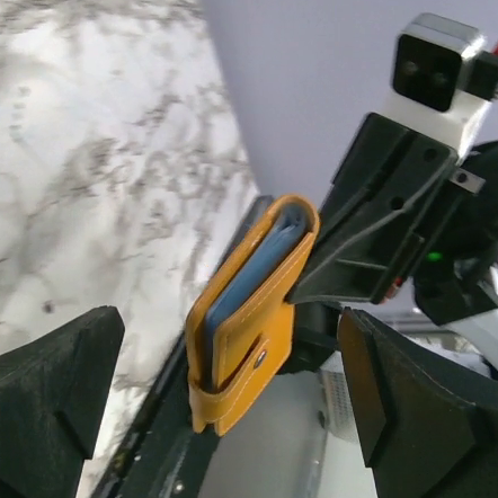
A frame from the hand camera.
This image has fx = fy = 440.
the card holder @ <240, 320> forward distance from tips along the gripper's axis: 0.005 m
the card holder @ <240, 320> lateral offset relative to the gripper: Right: 0.004 m
